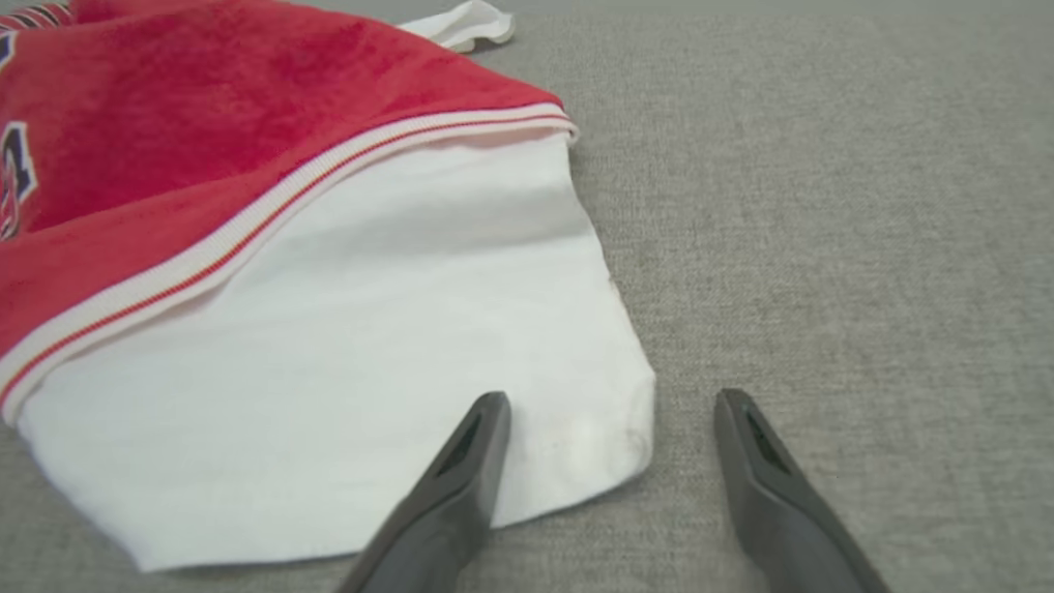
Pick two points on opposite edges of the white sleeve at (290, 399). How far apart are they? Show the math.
Actual size ≈ 12.2 cm
Edges: (56, 485), (612, 283)
Size in the image = √((612 - 56)² + (485 - 283)²) = 592 px
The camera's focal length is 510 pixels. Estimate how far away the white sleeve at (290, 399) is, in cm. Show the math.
Distance = focal length · actual size / size in the image = 510 · 12.2 / 592 = 10.5 cm
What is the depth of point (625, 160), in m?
0.15
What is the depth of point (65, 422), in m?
0.10
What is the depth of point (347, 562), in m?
0.09
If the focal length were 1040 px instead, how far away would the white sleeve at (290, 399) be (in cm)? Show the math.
Distance = focal length · actual size / size in the image = 1040 · 12.2 / 592 = 21.4 cm
